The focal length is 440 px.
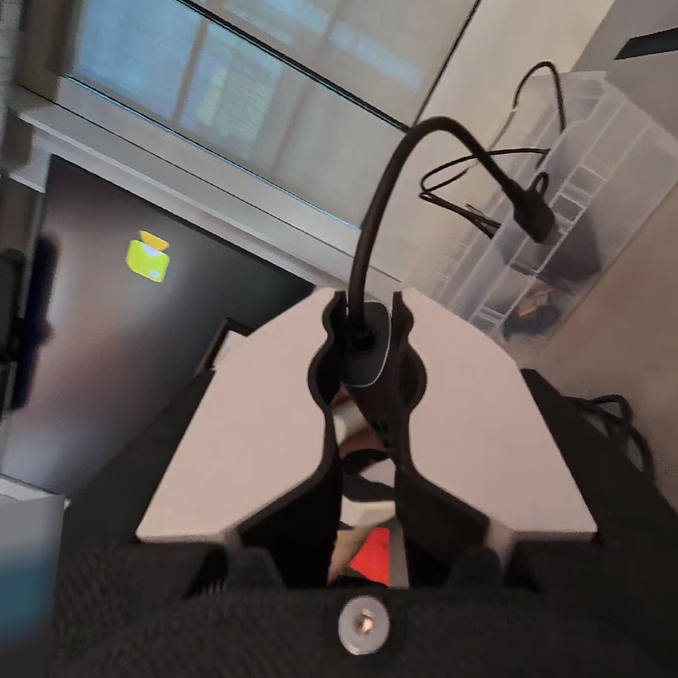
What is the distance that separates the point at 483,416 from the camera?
0.082 m

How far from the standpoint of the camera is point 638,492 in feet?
0.221

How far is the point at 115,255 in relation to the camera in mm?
1644

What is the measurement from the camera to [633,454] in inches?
10.21

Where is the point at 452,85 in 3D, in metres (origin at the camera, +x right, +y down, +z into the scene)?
(0.676, -1.511, 2.493)

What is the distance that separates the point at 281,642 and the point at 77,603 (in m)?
0.028

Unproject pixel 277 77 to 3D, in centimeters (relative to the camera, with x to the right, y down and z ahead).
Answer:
(-36.7, -161.7, 266.0)

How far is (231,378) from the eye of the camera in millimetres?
95

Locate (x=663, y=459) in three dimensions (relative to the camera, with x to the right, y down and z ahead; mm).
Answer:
(182, 66, 238)

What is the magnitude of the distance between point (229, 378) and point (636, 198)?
0.356 meters

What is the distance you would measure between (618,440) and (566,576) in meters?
0.253

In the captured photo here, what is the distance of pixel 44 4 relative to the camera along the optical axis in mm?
2538

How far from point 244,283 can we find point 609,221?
1420mm

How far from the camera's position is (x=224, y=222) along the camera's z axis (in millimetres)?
2973

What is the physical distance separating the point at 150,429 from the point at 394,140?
295.9 cm

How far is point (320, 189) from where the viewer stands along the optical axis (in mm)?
2937

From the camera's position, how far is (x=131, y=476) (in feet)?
0.250
